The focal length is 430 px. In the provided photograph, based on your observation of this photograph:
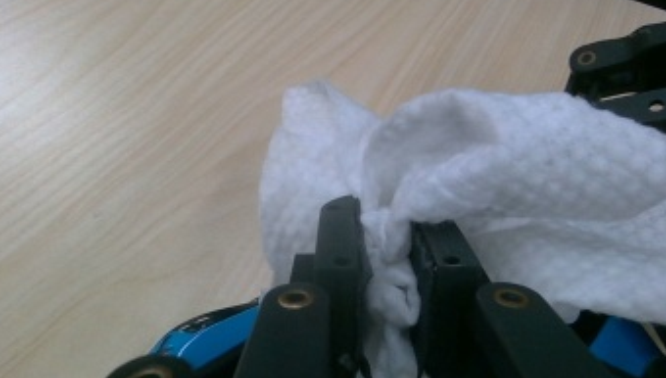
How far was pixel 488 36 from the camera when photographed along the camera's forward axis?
0.239 m

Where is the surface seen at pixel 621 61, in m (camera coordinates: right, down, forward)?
(0.088, -0.039, 0.128)

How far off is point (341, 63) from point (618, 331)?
0.165m

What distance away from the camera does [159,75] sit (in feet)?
0.656

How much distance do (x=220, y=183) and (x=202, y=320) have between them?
0.076m

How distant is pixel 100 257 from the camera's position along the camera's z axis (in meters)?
0.144

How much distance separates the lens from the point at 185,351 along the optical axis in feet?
0.297

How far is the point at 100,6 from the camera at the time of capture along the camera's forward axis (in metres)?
0.228

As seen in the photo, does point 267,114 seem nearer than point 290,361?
No

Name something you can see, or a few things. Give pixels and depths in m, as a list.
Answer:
- white textured wet wipe (512,196): 0.080 m

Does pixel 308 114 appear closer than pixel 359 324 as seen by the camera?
No

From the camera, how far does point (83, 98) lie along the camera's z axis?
187mm

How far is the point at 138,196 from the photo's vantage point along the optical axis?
0.159 m

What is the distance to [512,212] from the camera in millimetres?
83

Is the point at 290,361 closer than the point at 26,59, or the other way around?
the point at 290,361

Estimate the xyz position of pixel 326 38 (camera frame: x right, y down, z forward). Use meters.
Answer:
(-0.004, -0.079, 0.226)

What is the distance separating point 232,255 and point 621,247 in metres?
0.113

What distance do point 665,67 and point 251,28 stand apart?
7.09 inches
